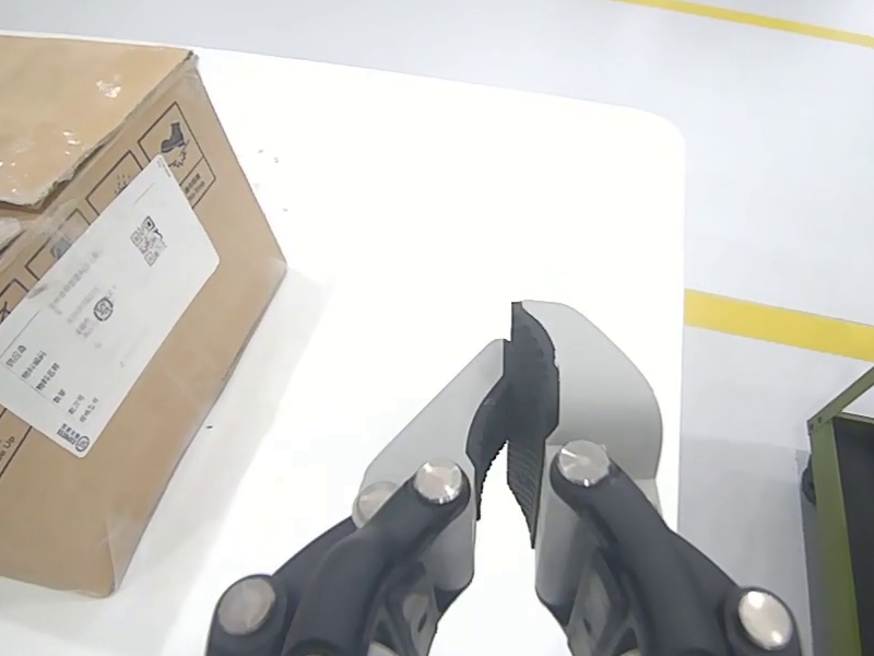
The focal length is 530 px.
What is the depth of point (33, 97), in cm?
23.5
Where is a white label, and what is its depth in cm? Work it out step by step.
Location: (72, 349)
Opposite edges: (19, 416), (194, 213)
Size in pixels = √((194 - 19)² + (416 - 213)²) = 268 px
Real size ≈ 13.1 cm
Depth = focal length · real size / size in pixels = 530 · 13.1 / 268 = 25.9 cm
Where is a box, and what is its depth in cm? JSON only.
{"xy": [62, 265], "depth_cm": 22.3}
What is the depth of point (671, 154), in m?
0.49
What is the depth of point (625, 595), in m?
0.07
